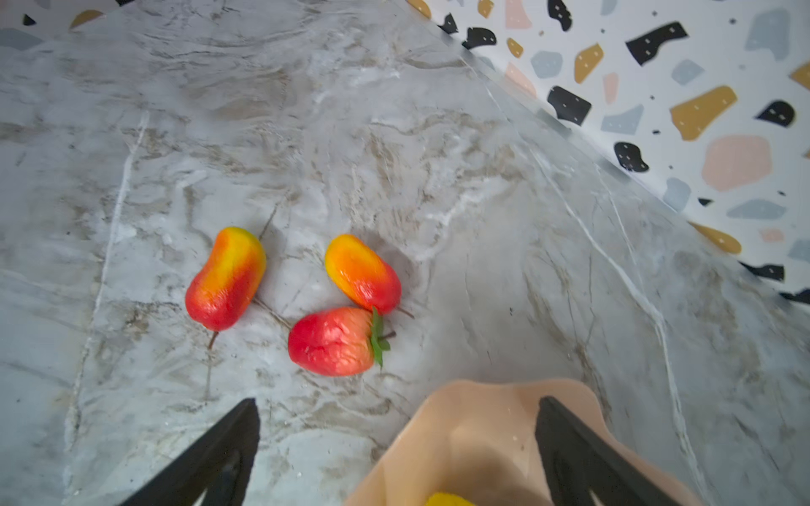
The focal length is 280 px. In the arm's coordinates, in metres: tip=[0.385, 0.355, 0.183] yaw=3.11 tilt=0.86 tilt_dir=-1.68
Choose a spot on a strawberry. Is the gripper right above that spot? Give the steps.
Strawberry: pixel (336, 345)
Going straight down, the gripper lands at: (378, 388)
Error right in the picture ≈ -0.034 m
Error up in the picture ≈ 0.030 m
Picture right, in the arm's axes = (cos(yaw), sin(yaw)) = (cos(3.11), sin(3.11)) = (-1.000, 0.032)
Picture up, in the arm's axes = (-sin(yaw), cos(yaw)) = (-0.032, -1.000)
Move = error right × picture right + error up × picture up = -0.034 × (-1.000, 0.032) + 0.030 × (-0.032, -1.000) = (0.033, -0.031) m
Target = tip + move = (0.385, 0.355) + (0.033, -0.031) = (0.418, 0.324) m
Length of the move = √(0.033² + (-0.031)²) = 0.045 m
Lined up (within 0.02 m)? 0.045 ≥ 0.02, so no
